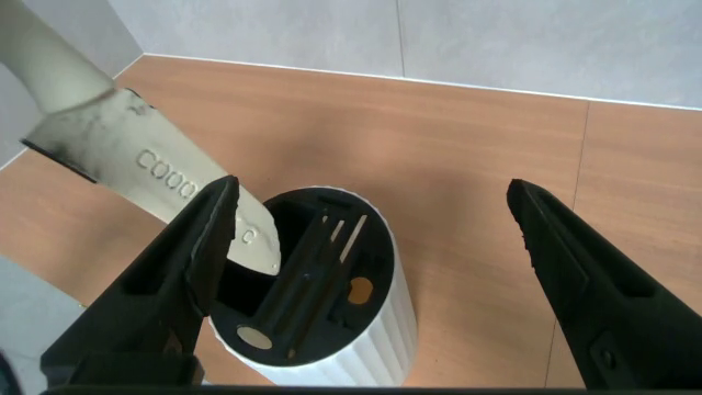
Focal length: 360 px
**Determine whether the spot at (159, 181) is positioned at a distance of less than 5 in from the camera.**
Nope

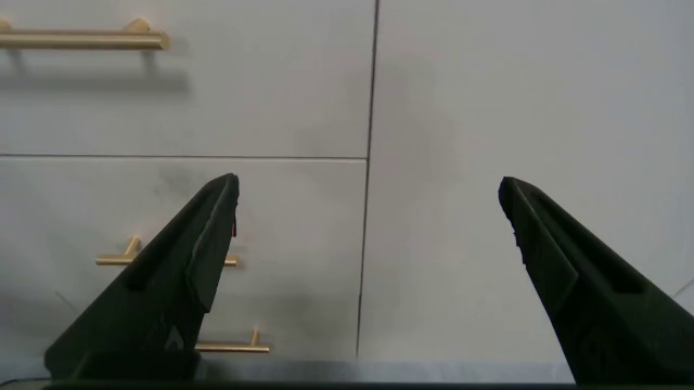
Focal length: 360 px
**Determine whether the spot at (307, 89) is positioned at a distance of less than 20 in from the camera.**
Yep

